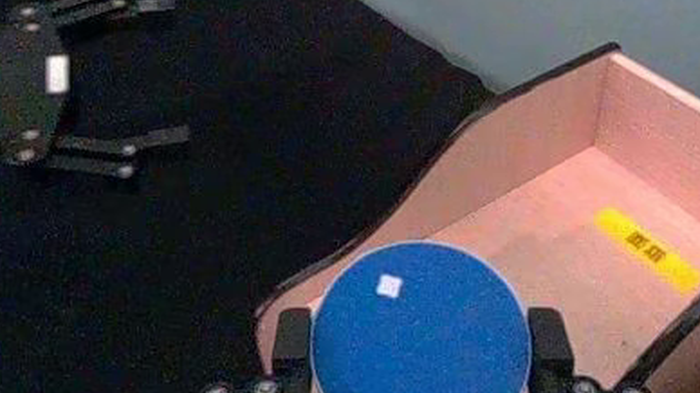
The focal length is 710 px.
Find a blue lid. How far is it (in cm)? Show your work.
Position in the image: (450, 384)
Edges: (313, 348), (529, 348)
Apparent size = 529 - 313 = 216 px
Real size ~ 4.6 cm
Distance = focal length * real size / apparent size = 710 * 4.6 / 216 = 15.1 cm
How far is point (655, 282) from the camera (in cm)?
28.4
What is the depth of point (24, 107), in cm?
31.3
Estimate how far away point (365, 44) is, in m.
0.579
